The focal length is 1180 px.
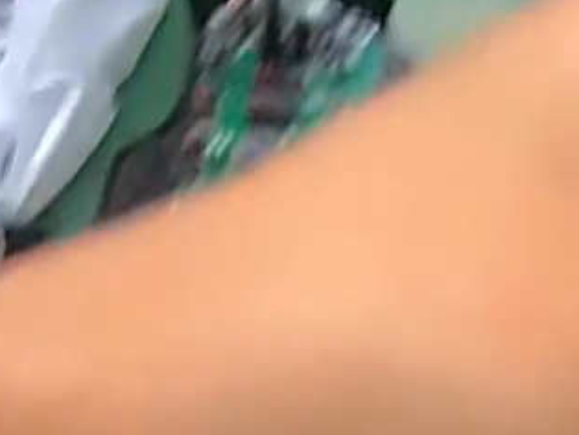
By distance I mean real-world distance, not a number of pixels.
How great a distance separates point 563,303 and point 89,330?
0.053 meters

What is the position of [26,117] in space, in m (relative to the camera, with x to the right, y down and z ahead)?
(-0.064, -0.024, 0.286)

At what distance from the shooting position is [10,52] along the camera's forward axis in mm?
287

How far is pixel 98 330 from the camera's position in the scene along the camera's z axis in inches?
5.30

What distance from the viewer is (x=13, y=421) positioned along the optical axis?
0.133 metres

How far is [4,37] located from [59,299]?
6.53 inches

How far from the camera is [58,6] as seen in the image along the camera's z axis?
0.969 ft

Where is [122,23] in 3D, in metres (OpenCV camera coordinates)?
(-0.044, -0.051, 0.306)

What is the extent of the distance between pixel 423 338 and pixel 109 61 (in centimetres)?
19.2

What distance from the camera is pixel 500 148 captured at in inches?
5.50

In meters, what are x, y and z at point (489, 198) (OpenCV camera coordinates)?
(0.023, -0.002, 0.136)

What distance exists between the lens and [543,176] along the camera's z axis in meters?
0.138

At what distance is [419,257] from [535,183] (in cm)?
1.8

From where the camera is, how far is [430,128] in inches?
5.63

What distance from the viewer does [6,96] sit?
285 millimetres

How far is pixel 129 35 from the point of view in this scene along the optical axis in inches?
12.12
